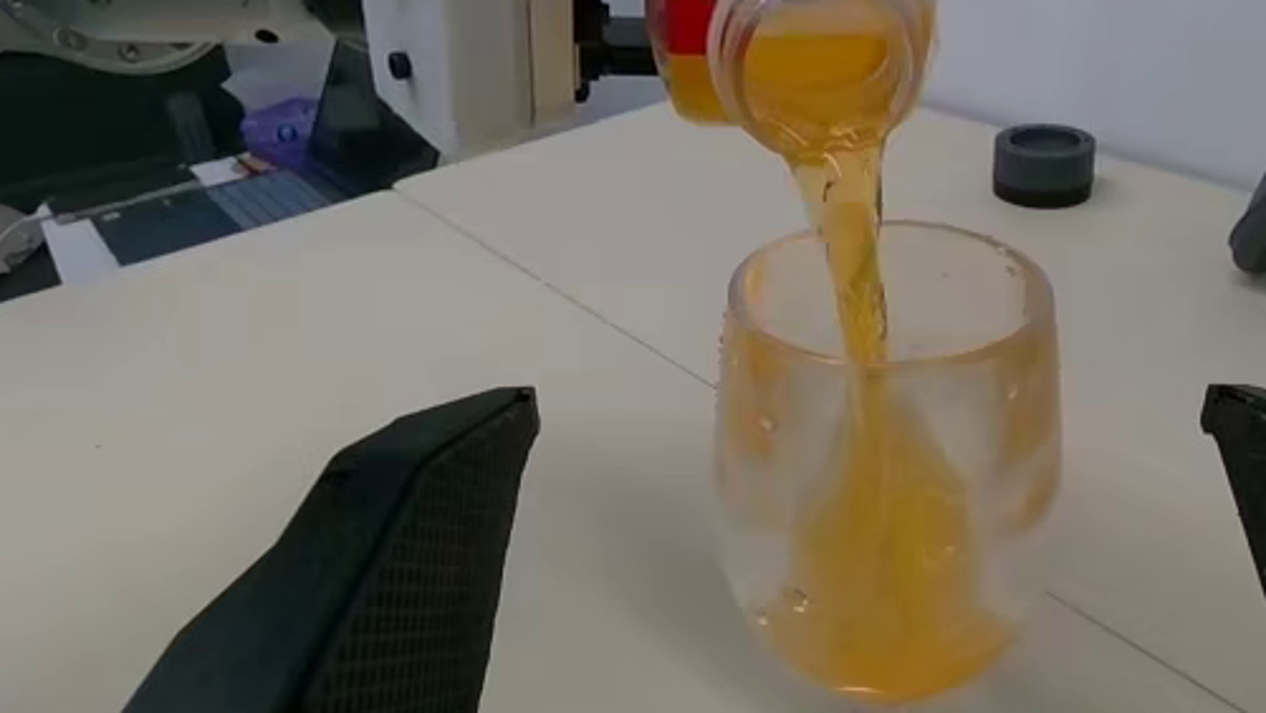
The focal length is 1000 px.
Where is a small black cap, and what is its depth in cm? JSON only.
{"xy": [1047, 165], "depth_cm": 62.5}
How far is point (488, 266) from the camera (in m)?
0.61
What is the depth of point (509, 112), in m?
0.21
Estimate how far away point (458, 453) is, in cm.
8.0
